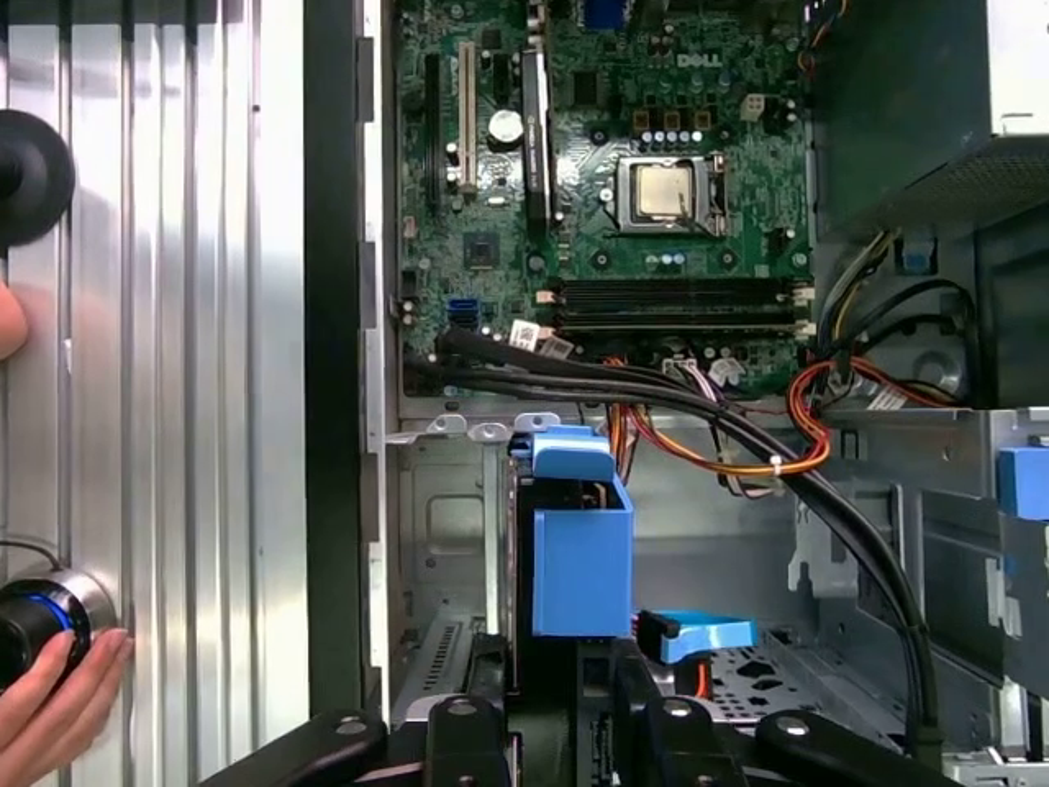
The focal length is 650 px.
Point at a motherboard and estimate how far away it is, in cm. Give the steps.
Pixel: (602, 189)
Edge pixels: (400, 199), (805, 199)
Span in pixels = 805 - 400 = 405 px
Real span: about 24.2 cm
Depth = focal length * real span / span in pixels = 650 * 24.2 / 405 = 38.8 cm
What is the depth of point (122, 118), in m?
0.403
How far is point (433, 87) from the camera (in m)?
0.383
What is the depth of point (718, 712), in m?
0.297
